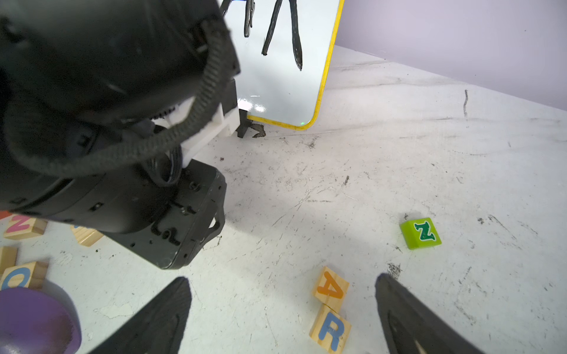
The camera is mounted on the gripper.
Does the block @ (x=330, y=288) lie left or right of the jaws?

right

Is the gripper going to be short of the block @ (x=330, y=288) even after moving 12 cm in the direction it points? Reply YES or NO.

NO

